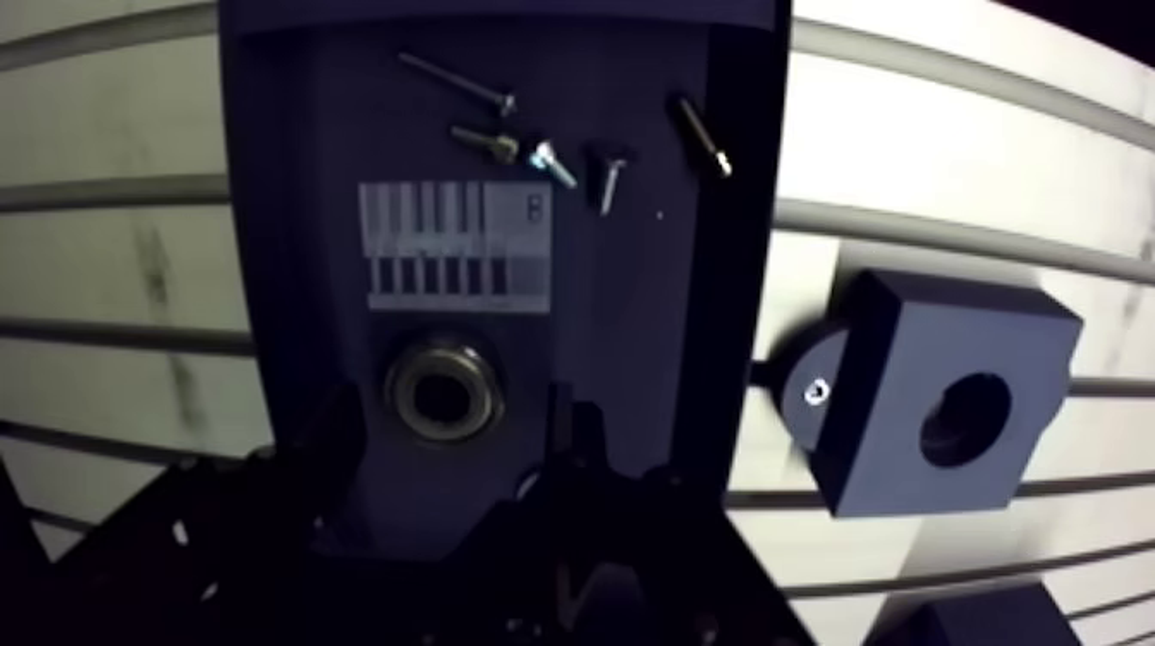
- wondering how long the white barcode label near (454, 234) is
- 2.0 inches
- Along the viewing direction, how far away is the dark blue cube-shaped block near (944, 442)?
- 7.5 inches
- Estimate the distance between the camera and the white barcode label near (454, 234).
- 6.6 inches
